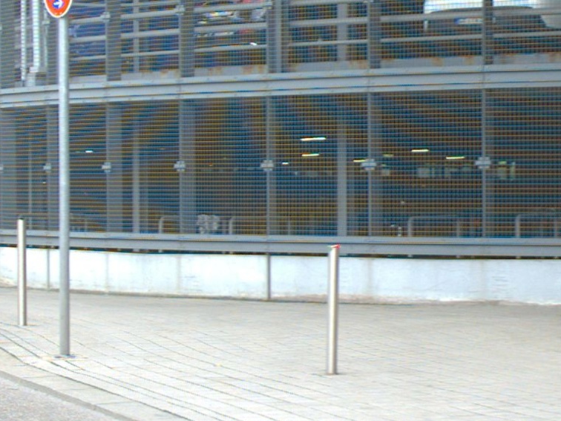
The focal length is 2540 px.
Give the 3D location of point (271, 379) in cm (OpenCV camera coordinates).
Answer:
(-6, 117, 1782)

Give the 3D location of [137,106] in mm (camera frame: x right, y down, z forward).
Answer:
(-1727, -1246, 30640)

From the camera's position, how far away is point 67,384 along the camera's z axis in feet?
56.7

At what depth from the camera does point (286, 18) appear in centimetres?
2842

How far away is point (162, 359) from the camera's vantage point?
63.2 ft

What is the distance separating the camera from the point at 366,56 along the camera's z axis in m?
29.3

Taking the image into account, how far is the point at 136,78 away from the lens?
100 feet

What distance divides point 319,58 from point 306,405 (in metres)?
15.2

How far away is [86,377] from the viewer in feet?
58.6

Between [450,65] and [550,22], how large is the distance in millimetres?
1258

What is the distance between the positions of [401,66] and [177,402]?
12069 mm

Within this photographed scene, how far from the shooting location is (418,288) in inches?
1079

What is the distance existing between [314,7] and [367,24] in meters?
0.79

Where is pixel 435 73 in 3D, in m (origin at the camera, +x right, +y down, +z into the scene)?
(1.65, -1.45, 27.22)

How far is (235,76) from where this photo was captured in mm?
29348

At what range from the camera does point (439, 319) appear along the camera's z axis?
23578mm

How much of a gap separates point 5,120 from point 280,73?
6152mm
